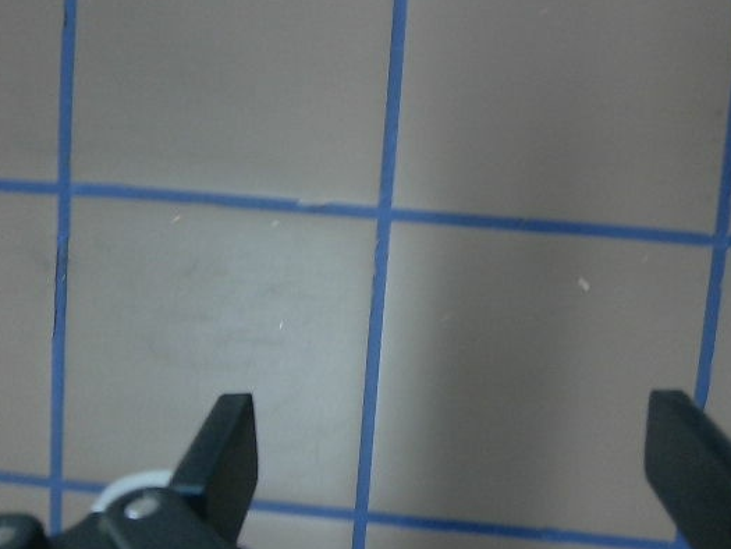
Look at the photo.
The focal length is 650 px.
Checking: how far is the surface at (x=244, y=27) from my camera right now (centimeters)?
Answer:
46.2 cm
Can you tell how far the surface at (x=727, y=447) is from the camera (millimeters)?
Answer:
114 mm
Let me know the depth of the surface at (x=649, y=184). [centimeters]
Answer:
44.6 cm
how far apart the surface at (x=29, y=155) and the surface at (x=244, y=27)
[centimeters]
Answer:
18.5 cm
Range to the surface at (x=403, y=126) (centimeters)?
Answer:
45.9 cm
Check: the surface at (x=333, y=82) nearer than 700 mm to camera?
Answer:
yes
